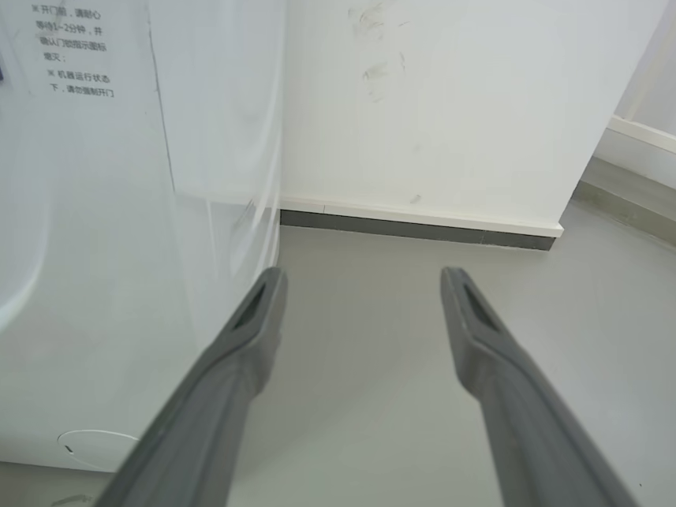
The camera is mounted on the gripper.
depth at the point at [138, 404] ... 365 mm.
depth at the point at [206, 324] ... 321 mm.
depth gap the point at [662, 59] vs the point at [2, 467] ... 654 mm.
